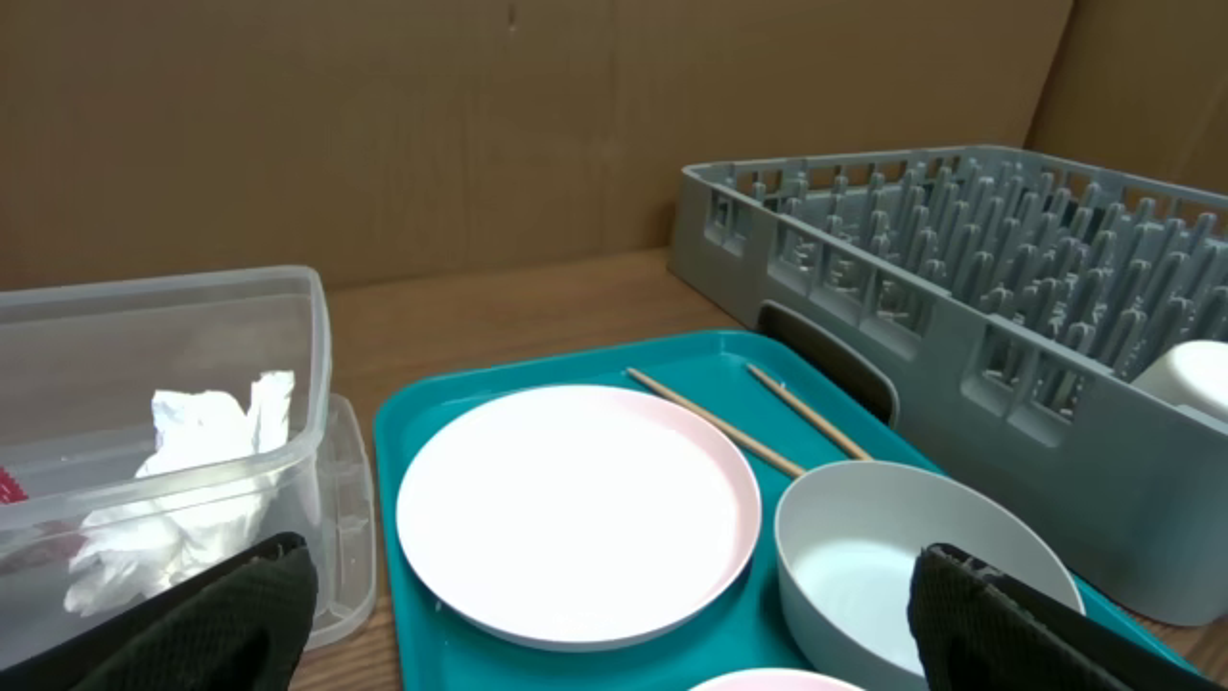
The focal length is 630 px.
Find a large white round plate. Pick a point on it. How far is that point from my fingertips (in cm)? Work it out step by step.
Where the fingertips would meet: pixel (610, 568), depth ≈ 9.5 cm
Large white round plate: pixel (578, 500), depth ≈ 34.3 cm
Ahead = object depth - fingertip depth = 34.3 - 9.5 = 24.8 cm
Right of the fingertips ≈ -2.0 cm
Down from the fingertips ≈ 5.0 cm
Straight-line distance = sqrt(ahead^2 + right^2 + down^2) = sqrt(24.8^2 + (-2.0)^2 + 5.0^2) = 25.4 cm
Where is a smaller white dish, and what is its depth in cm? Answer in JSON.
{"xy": [868, 511], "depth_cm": 31.5}
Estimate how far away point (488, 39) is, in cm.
53.4
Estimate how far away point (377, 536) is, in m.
0.314
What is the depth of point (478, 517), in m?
0.326
